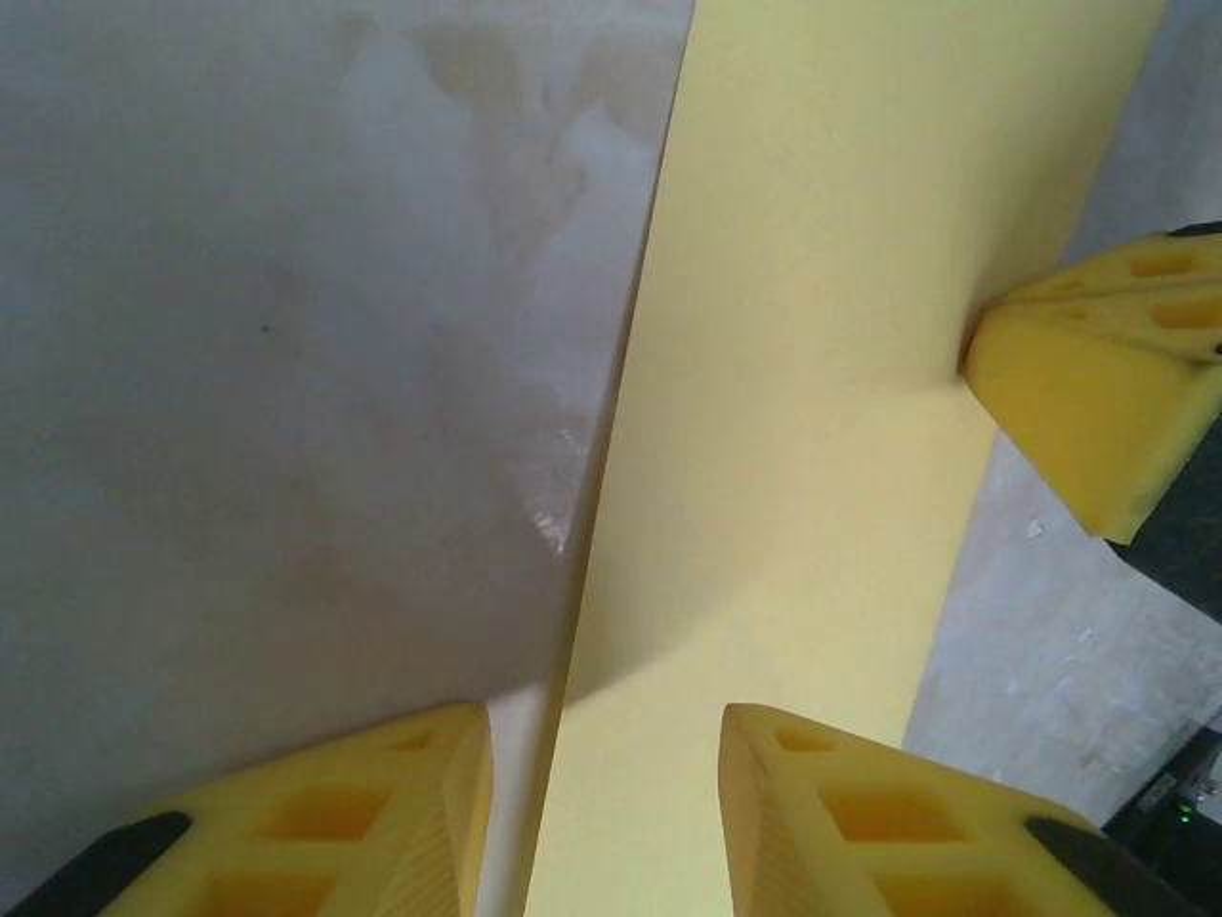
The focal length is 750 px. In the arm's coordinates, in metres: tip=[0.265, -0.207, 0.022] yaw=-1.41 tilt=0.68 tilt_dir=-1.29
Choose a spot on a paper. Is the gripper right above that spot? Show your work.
Paper: at (821, 383)
Going straight down, the gripper lands at: (561, 700)
Gap right in the image: about 0.047 m
Gap up in the image: about 0.037 m
Image right, in the arm's axes = (cos(yaw), sin(yaw)) = (cos(-1.41), sin(-1.41)) = (0.160, -0.987)
Image up, in the arm's axes = (-sin(yaw), cos(yaw)) = (0.987, 0.160)
Move = gap right * image right + gap up * image up = 0.047 * (0.160, -0.987) + 0.037 * (0.987, 0.160) = (0.044, -0.040) m
Goal = tip + move = (0.265, -0.207) + (0.044, -0.040) = (0.309, -0.247) m
Distance to move = sqrt(0.044^2 + (-0.040)^2) = 0.059 m
Lined up (within 0.02 m)? 0.059 >= 0.02, so no
